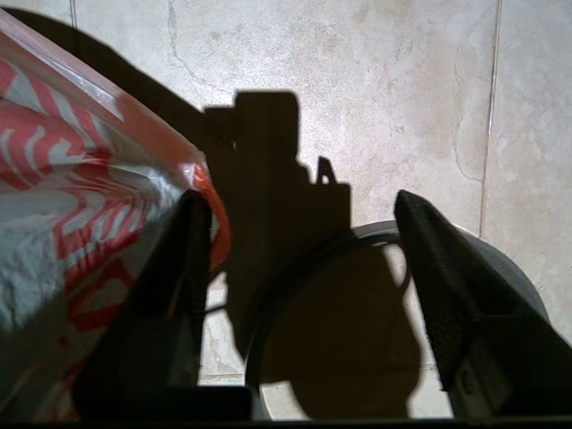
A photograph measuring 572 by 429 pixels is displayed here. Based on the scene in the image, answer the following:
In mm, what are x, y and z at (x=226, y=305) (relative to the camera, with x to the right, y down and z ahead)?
(-48, 72, 304)

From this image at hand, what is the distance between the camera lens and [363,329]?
315 mm

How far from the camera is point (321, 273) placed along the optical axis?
303 mm

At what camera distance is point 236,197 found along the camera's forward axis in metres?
0.29

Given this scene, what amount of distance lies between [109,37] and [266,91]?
114 millimetres

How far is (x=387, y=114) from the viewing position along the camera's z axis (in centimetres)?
28.4

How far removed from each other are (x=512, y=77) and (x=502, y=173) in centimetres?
7.2

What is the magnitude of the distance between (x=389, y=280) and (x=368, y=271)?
19 millimetres

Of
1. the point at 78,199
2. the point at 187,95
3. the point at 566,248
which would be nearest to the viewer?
the point at 78,199

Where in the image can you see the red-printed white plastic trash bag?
(15,179)

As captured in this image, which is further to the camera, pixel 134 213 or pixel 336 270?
pixel 336 270

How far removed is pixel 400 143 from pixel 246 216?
0.13 m

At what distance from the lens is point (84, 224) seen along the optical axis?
0.23 metres

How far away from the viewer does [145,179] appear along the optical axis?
0.761ft

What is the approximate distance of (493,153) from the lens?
0.972 feet

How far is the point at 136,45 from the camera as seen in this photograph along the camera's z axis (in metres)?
0.26

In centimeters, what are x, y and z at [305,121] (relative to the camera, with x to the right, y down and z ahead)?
(1.4, -6.8, 28.1)

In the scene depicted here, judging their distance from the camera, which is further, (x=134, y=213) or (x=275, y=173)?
(x=275, y=173)
